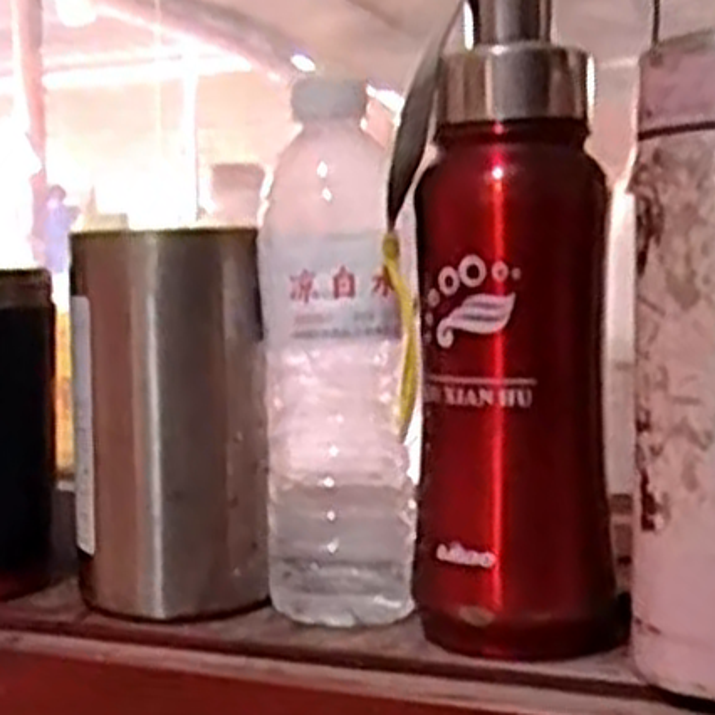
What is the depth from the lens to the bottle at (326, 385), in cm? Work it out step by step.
Edges: (326, 77), (343, 628)
Physical span parallel to the image plane ≈ 22.3 cm
Span in the image = sqrt((343 - 326)^2 + (628 - 77)^2) = 551 px
Focal length ≈ 1240 px
Depth = focal length * physical span / span in the image = 1240 * 22.3 / 551 = 50.2 cm
